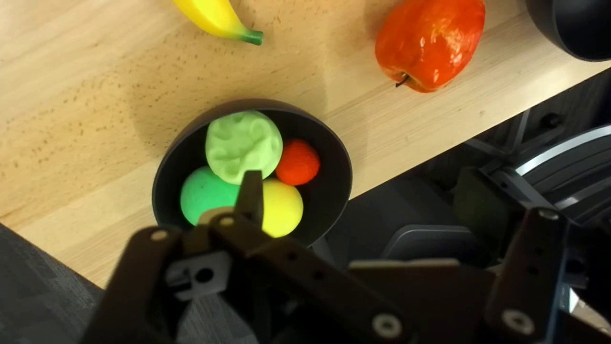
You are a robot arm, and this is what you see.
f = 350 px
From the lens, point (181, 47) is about 277 mm away.
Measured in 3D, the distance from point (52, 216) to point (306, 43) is 286 mm.
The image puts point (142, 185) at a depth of 338 mm.
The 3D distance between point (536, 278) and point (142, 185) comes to 334 mm.
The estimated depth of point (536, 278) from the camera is 80 mm.
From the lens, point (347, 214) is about 1583 mm away.
